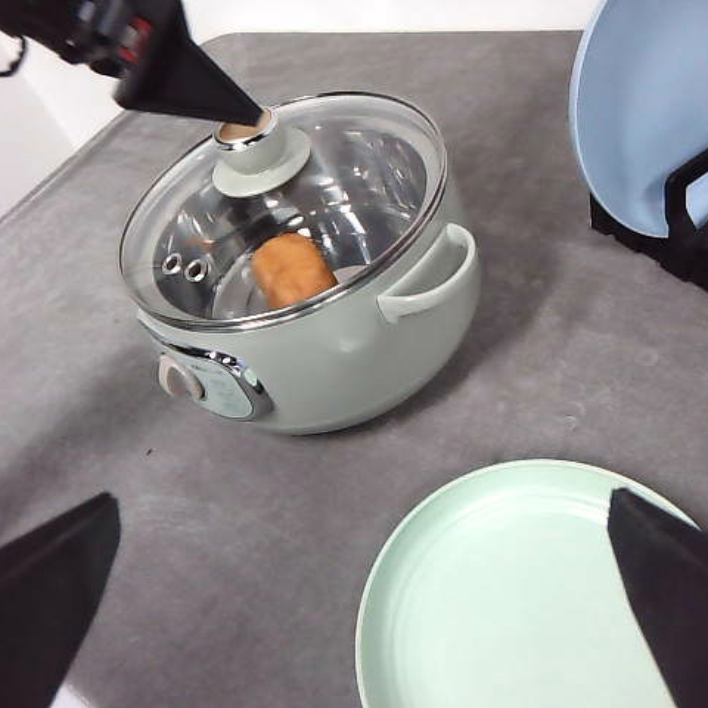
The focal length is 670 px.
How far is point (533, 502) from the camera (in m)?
0.403
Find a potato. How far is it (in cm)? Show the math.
Location: (294, 269)
Edge pixels: (259, 284), (321, 253)
Apparent size = √((321 − 259)² + (284 − 253)²) = 69 px
Actual size ≈ 5.0 cm
Distance from the camera = focal length × actual size / apparent size = 670 × 5.0 / 69 = 48.6 cm
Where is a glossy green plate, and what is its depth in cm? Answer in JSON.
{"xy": [514, 592], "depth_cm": 37.9}
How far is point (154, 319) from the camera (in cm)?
43.6
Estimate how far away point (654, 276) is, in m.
0.498
